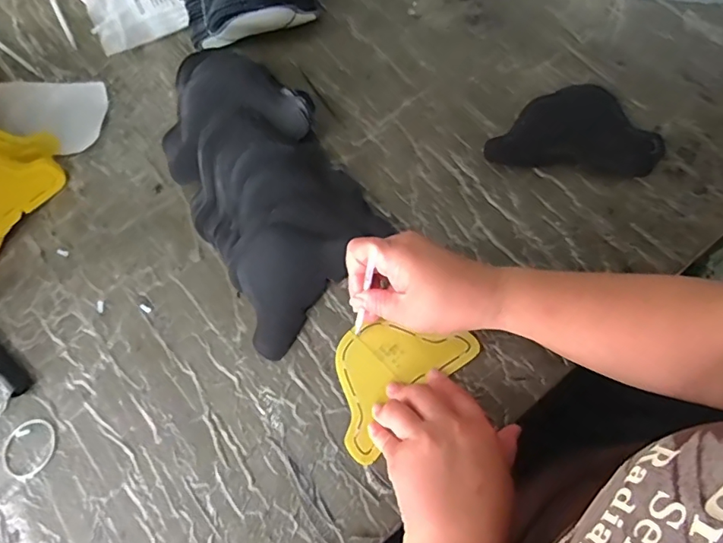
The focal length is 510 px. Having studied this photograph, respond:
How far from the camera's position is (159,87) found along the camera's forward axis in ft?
1.89

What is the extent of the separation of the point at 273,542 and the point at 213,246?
265 mm

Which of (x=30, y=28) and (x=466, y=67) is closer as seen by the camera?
(x=466, y=67)

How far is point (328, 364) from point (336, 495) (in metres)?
0.11

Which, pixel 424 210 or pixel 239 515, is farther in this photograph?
pixel 424 210

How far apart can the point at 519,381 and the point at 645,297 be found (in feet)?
0.41

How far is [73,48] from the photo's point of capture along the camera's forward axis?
60.4cm

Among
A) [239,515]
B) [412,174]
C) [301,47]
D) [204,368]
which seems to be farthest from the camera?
[301,47]

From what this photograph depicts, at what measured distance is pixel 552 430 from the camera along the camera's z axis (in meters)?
0.48

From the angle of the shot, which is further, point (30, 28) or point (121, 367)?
point (30, 28)

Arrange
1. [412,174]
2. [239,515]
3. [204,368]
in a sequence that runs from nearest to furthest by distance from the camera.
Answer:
[239,515] → [204,368] → [412,174]

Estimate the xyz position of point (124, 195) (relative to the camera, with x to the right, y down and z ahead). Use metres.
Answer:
(-0.242, -0.078, 0.531)

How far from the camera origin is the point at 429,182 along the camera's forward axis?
0.51 metres

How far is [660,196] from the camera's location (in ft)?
1.56

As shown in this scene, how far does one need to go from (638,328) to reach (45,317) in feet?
1.67

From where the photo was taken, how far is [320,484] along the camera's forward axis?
416 mm

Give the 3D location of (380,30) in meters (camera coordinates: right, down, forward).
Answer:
(0.022, -0.271, 0.577)

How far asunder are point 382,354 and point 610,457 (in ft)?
0.67

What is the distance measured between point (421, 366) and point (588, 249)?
188 mm

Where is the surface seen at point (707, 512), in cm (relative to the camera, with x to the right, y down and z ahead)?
(16.7, 11.6, 24.3)

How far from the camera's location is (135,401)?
17.87 inches

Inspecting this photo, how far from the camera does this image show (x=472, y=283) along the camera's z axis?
0.37 m

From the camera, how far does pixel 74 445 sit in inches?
17.46
